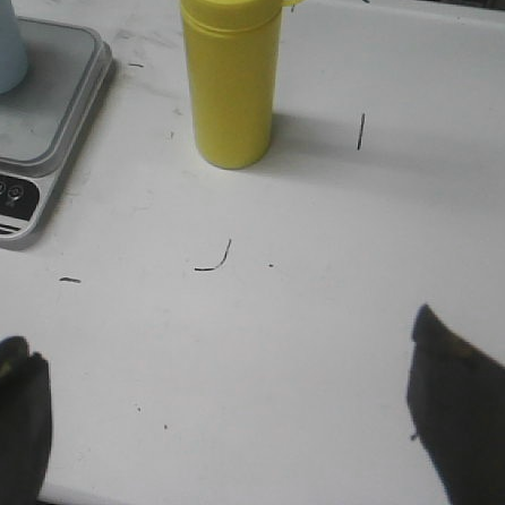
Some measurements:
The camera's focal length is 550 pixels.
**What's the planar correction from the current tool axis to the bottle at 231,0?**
right 8 millimetres and up 77 millimetres

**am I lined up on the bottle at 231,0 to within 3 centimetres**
no

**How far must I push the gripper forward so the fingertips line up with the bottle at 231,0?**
about 224 millimetres

